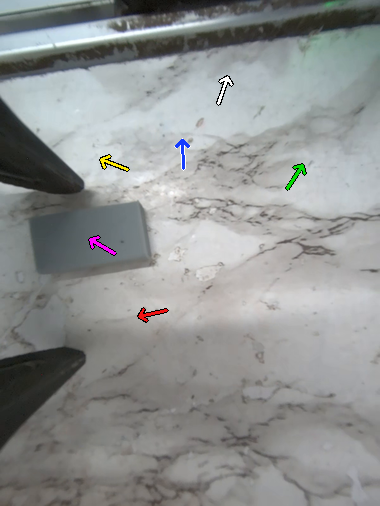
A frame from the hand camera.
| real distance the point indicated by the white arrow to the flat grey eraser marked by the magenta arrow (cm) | 10 |
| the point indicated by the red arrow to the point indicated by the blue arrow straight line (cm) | 8 |
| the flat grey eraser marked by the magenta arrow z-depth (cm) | 9 |
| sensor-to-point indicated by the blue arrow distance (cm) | 10 |
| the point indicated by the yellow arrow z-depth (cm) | 10 |
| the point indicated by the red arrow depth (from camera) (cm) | 10 |
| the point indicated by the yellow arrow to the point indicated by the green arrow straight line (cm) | 9 |
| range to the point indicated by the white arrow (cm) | 11 |
